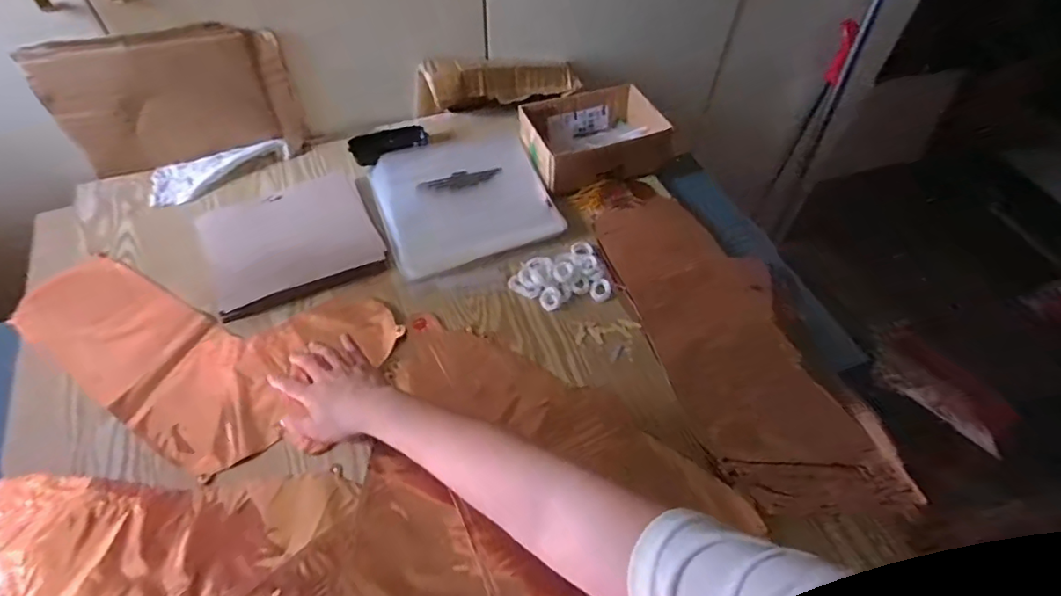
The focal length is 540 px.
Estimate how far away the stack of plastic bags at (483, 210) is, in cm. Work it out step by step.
Opposite edges: (383, 223), (538, 174)
True span ≈ 22.8 cm
Span in the image = √((538 - 383)² + (223 - 174)²) = 163 px
Distance = focal length · true span / span in the image = 540 · 22.8 / 163 = 75.5 cm
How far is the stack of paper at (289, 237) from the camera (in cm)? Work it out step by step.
Opposite edges: (209, 267), (368, 213)
True span ≈ 21.4 cm
Span in the image = √((368 - 209)² + (267 - 213)²) = 168 px
Distance = focal length · true span / span in the image = 540 · 21.4 / 168 = 68.8 cm
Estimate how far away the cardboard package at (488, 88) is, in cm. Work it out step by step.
Opposite edges: (415, 92), (574, 71)
True span ≈ 25.4 cm
Span in the image = √((574 - 415)² + (92 - 71)²) = 160 px
Distance = focal length · true span / span in the image = 540 · 25.4 / 160 = 85.7 cm
